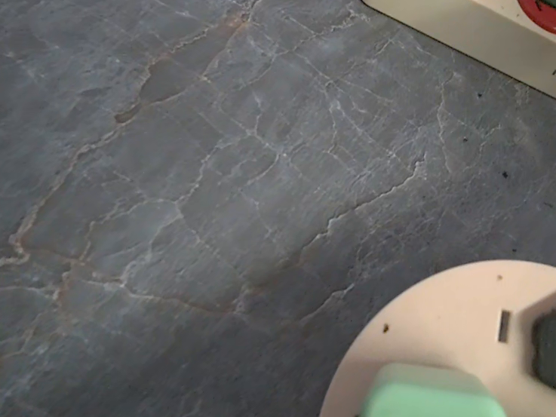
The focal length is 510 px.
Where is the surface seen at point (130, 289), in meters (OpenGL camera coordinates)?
(-0.044, -0.024, -0.177)

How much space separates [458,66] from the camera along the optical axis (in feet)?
0.809

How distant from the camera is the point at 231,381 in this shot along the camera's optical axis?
0.165 metres

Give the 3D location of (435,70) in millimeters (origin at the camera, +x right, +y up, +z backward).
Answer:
(78, 64, -243)

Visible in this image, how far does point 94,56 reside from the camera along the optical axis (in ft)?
0.720

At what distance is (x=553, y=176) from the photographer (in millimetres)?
221

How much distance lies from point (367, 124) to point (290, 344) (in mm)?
98

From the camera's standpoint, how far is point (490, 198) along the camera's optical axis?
0.689ft

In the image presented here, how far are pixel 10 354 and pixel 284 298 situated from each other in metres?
0.077

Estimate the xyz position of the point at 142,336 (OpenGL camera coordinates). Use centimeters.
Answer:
(-3.9, -3.7, -17.0)

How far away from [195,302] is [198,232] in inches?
0.94

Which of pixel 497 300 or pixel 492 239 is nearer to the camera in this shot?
pixel 497 300

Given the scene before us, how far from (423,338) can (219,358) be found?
7.3 cm

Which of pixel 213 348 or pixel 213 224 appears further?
pixel 213 224

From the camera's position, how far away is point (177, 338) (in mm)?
170

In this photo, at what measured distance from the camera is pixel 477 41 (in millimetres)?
242

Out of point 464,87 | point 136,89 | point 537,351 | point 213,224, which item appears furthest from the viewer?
point 464,87

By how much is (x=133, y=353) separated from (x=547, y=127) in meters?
0.206

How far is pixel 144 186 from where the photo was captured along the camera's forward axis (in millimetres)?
195

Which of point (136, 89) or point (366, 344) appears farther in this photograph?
point (136, 89)

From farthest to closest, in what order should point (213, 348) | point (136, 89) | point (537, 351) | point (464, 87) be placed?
point (464, 87) → point (136, 89) → point (213, 348) → point (537, 351)

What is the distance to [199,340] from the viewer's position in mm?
171

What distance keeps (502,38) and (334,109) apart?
94 mm
